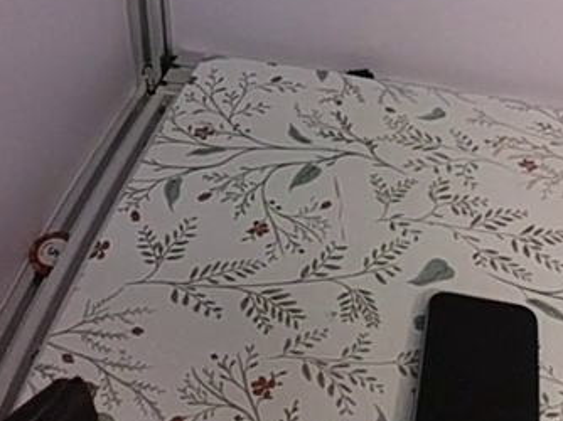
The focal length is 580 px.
point x=310, y=223 distance from lens - 388 millimeters
farthest of point x=557, y=314 and point x=292, y=34 - Point x=292, y=34
point x=445, y=265 vs point x=356, y=130 farther - Point x=356, y=130
point x=412, y=46 camera distance - 496 millimeters
measured distance point x=336, y=93 to point x=412, y=46 - 86 millimeters
point x=336, y=93 z-depth - 486 millimeters
